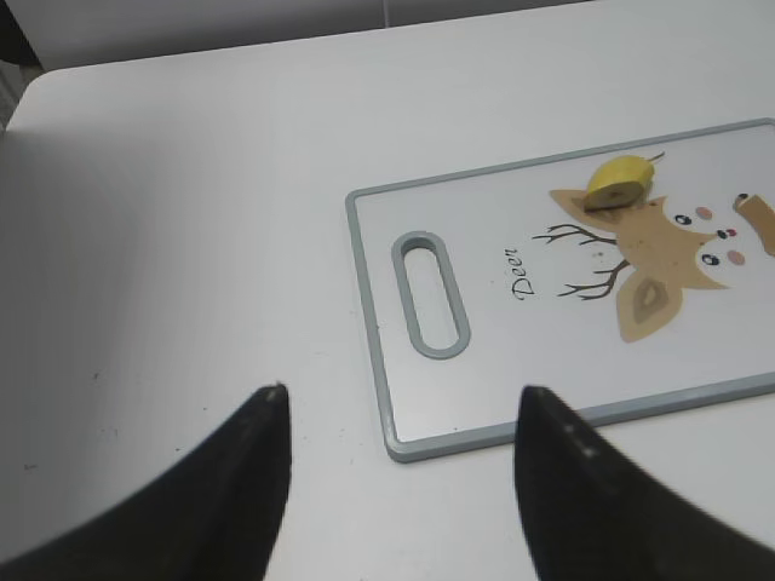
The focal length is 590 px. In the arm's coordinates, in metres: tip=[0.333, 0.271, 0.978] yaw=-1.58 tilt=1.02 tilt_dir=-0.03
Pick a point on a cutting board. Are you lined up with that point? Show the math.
Cutting board: at (499, 289)
Going straight down, the gripper lands: below the image
Gap right in the image ≈ 0.079 m
Gap up in the image ≈ 0.197 m
Image right, in the arm's axes = (cos(yaw), sin(yaw)) = (cos(-1.58), sin(-1.58)) = (-0.009, -1.000)
Image up, in the arm's axes = (-sin(yaw), cos(yaw)) = (1.000, -0.009)
Move = gap right × image right + gap up × image up = 0.079 × (-0.009, -1.000) + 0.197 × (1.000, -0.009) = (0.196, -0.081) m
New position = tip + move = (0.333, 0.271) + (0.196, -0.081) = (0.529, 0.190) m
Distance to move = √(0.196² + (-0.081)²) = 0.212 m
Lined up (within 0.02 m)? 0.212 ≥ 0.02, so no
